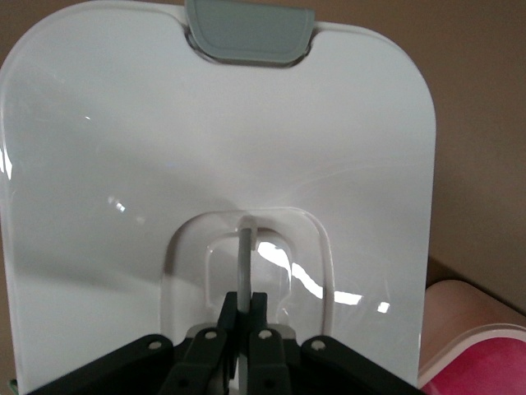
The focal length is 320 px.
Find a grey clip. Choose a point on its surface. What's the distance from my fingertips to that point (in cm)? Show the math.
Where the fingertips would meet: at (245, 321), depth: about 16.4 cm
Grey clip: at (236, 32), depth: about 14.8 cm
Forward = object depth - fingertip depth = 14.8 - 16.4 = -1.6 cm
Right of the fingertips: about -0.3 cm
Down from the fingertips: about -14.1 cm
Total distance = sqrt(forward^2 + right^2 + down^2) = sqrt((-1.6)^2 + (-0.3)^2 + (-14.1)^2) = 14.2 cm
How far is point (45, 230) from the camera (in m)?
0.154
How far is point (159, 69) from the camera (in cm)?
15.1
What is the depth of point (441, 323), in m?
0.410
